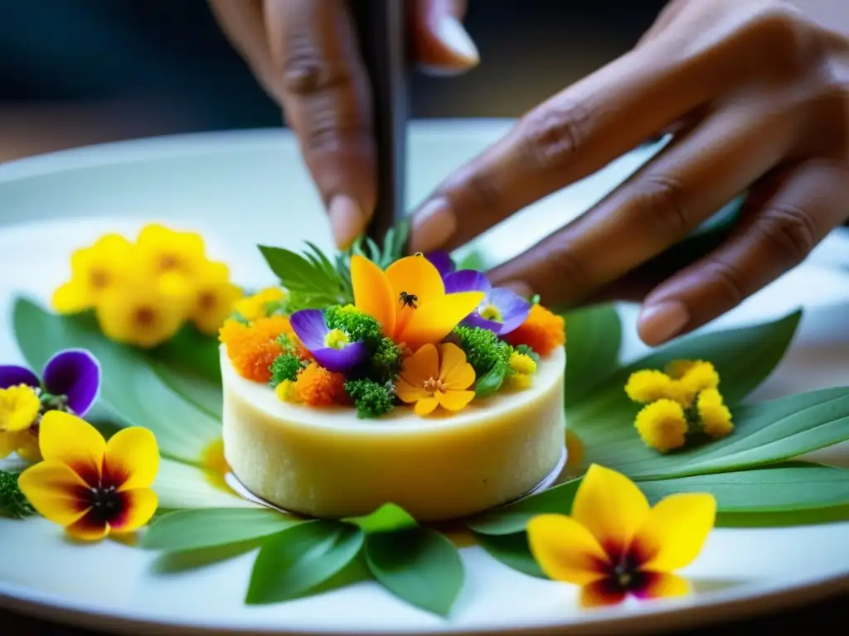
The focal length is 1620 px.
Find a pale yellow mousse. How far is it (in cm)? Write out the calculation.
Location: (394, 449)
Edges: (225, 454), (562, 446)
Span in pixels = √((562 − 225)² + (454 − 446)²) = 337 px
Actual span ≈ 8.1 cm
Depth = focal length × actual span ÷ span in pixels = 1620 × 8.1 ÷ 337 = 38.9 cm
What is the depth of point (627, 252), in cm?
45.3
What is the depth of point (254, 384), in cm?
40.8
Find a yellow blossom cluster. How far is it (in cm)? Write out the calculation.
Location: (147, 286)
Edges: (61, 285), (241, 290)
Span in pixels = √((241 − 61)² + (290 − 285)²) = 180 px
Actual span ≈ 5.4 cm
Depth = focal length × actual span ÷ span in pixels = 1620 × 5.4 ÷ 180 = 48.6 cm
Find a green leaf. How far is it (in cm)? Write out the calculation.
Location: (714, 347)
Edges: (579, 438), (801, 315)
Span in pixels = √((801 − 579)² + (438 − 315)²) = 254 px
Actual span ≈ 7.1 cm
Depth = focal length × actual span ÷ span in pixels = 1620 × 7.1 ÷ 254 = 45.3 cm
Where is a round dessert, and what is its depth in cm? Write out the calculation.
Location: (390, 387)
Edges: (222, 378), (561, 400)
Span in pixels = √((561 − 222)² + (400 − 378)²) = 340 px
Actual span ≈ 8.2 cm
Depth = focal length × actual span ÷ span in pixels = 1620 × 8.2 ÷ 340 = 39.1 cm
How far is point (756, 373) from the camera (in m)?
0.450
